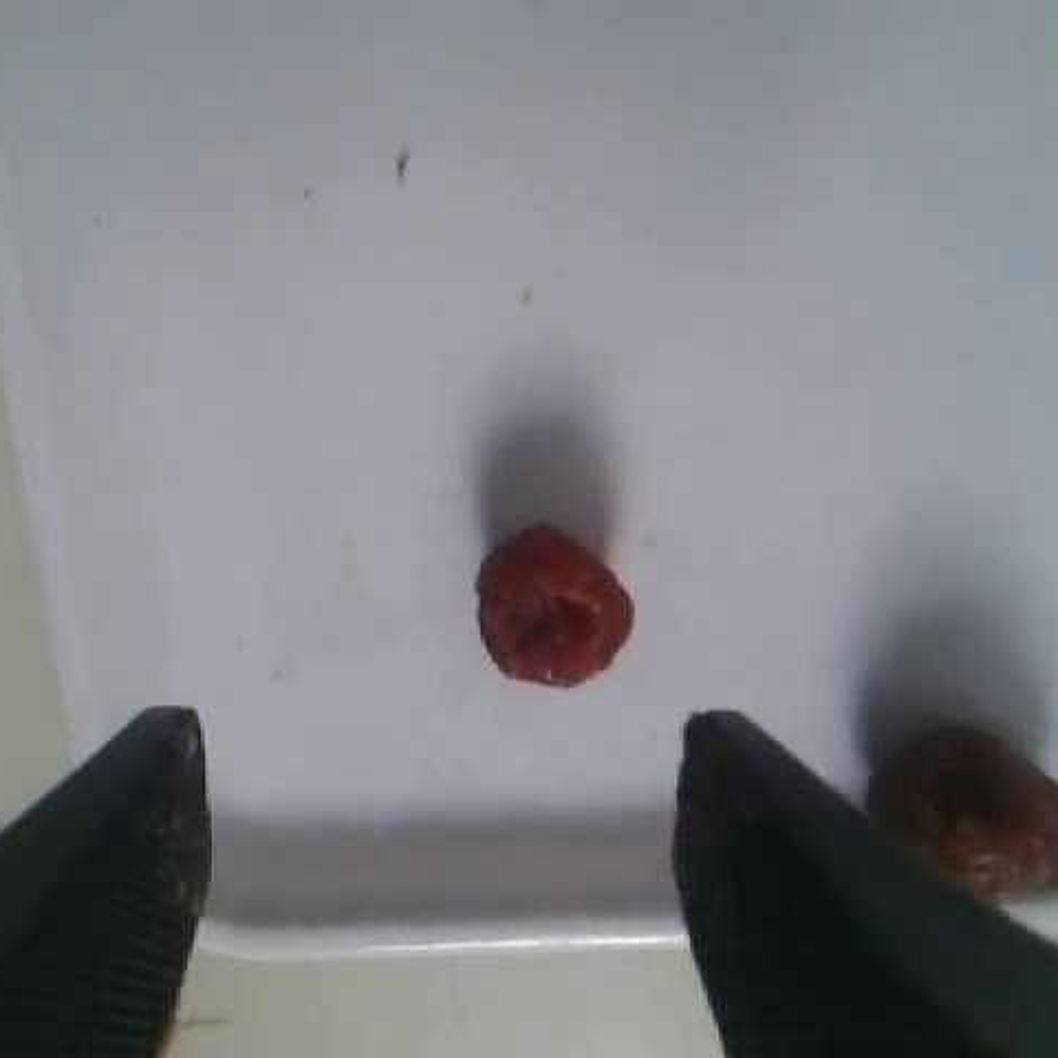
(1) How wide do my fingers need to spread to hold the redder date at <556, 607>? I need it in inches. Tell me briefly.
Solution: Best guess: 1.0 inches.
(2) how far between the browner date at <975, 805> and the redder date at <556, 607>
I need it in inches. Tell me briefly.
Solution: Around 2.7 inches, point to point.
